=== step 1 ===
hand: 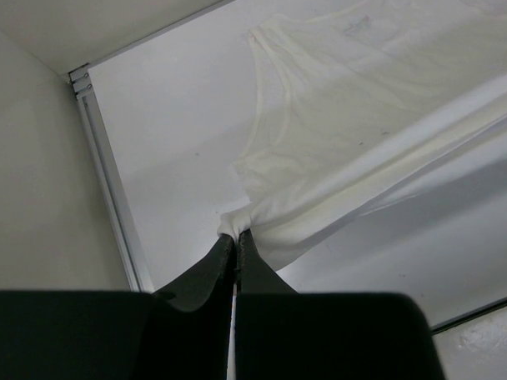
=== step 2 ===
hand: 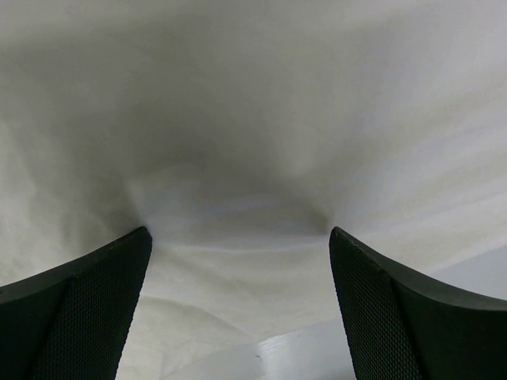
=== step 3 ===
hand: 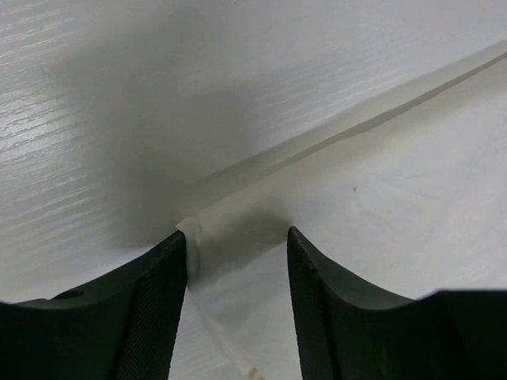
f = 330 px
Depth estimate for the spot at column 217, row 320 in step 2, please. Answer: 206 mm
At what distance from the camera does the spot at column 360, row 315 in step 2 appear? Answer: 105 mm
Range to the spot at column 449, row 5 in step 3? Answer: 145 mm
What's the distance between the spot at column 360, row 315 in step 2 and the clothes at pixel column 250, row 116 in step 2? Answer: 78 mm
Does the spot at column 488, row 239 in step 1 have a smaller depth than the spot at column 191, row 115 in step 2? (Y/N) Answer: N
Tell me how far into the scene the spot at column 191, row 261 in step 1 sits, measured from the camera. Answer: 565 mm
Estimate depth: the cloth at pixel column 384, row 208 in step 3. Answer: 177 mm
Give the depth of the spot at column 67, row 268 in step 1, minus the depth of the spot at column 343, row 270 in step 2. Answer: 354 mm
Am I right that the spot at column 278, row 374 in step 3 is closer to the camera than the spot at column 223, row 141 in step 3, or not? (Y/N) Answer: N
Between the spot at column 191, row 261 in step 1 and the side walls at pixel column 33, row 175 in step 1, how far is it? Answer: 281 mm
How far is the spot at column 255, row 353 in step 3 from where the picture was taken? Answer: 189 mm
